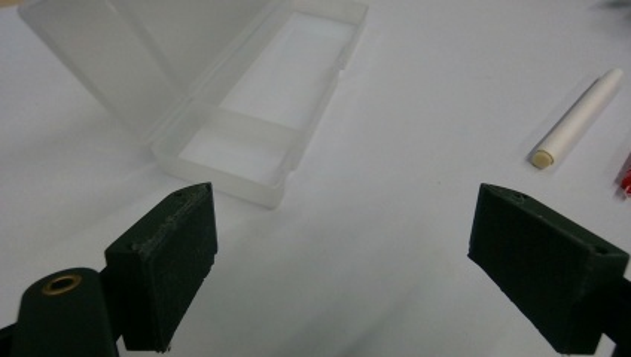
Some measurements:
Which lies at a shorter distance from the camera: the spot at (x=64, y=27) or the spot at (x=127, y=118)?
the spot at (x=64, y=27)
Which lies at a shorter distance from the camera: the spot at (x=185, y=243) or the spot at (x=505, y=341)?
the spot at (x=185, y=243)
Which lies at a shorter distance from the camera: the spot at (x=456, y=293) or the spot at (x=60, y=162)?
the spot at (x=456, y=293)
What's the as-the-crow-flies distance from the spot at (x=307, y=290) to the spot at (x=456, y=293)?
7.1 centimetres
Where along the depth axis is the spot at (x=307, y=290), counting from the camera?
15.1 centimetres
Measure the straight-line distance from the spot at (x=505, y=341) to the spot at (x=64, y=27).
23.1 centimetres
